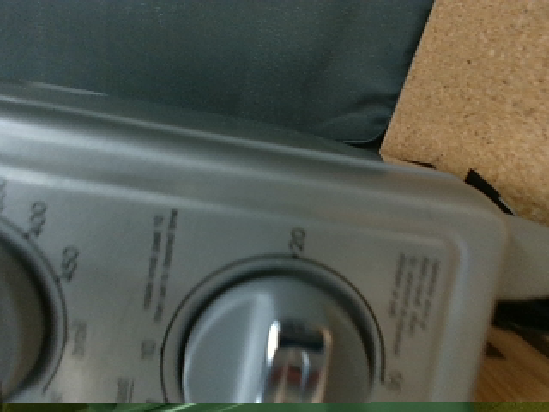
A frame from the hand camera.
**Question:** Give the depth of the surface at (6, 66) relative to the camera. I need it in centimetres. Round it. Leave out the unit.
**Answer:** 36

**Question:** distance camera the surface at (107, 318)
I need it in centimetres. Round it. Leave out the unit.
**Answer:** 10

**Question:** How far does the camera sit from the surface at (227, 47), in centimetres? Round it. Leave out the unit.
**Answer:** 35

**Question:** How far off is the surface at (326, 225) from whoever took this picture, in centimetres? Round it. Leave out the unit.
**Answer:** 10

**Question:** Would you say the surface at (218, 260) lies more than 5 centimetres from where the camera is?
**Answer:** Yes

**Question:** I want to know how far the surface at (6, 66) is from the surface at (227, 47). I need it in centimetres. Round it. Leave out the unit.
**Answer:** 15

